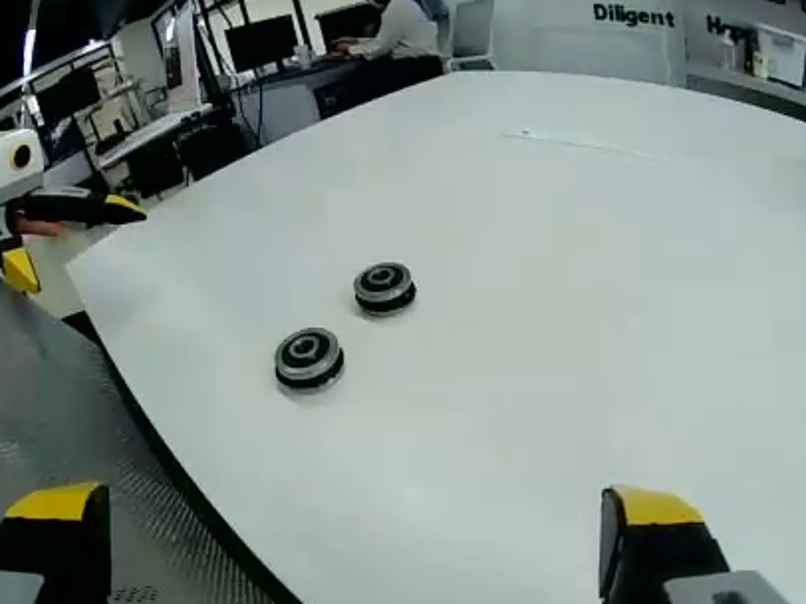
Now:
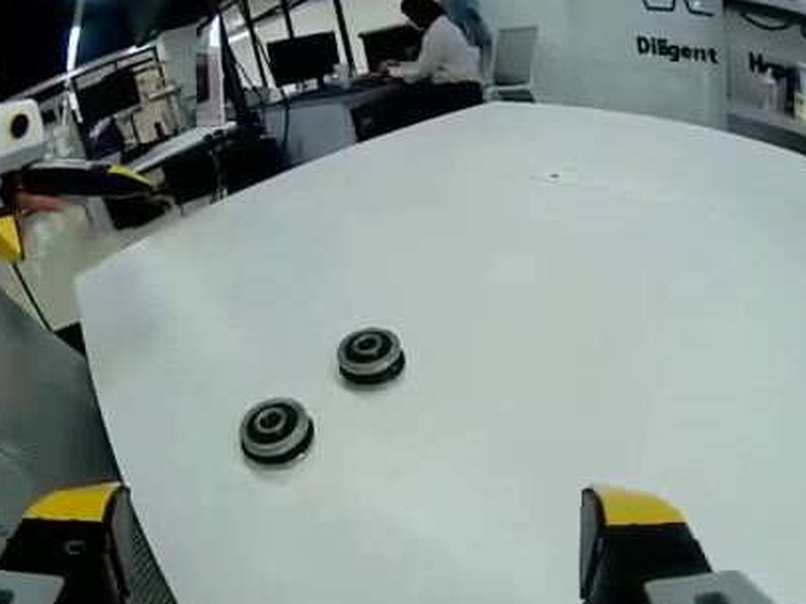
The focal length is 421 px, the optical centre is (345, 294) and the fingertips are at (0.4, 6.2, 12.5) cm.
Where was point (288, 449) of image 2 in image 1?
[320, 372]
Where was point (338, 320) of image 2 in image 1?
[346, 264]
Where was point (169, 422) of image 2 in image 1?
[198, 367]
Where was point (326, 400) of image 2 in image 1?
[346, 327]
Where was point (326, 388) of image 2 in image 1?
[345, 316]
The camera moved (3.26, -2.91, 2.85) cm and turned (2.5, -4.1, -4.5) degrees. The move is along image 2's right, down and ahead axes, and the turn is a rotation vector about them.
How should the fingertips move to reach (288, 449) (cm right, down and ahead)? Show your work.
In image 1: (320, 372)
Lens distortion: too large to triangulate
Depth by eye ≈ 21.8 cm
Right of the camera ≈ -3.1 cm
Down from the camera ≈ 8.5 cm
Offset = (right, down, depth) − fingertips = (-3.1, 8.5, 21.8) − (0.4, 6.2, 12.5) = (-3.5, 2.3, 9.3) cm
Between the fingers? no
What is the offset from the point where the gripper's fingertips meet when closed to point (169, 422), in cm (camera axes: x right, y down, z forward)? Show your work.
In image 1: (198, 367)
Lens distortion: too large to triangulate
Depth by eye ≈ 27.3 cm
Right of the camera ≈ -12.6 cm
Down from the camera ≈ 9.1 cm
Offset = (right, down, depth) − fingertips = (-12.6, 9.1, 27.3) − (0.4, 6.2, 12.5) = (-13.0, 2.9, 14.8) cm
Between the fingers? no
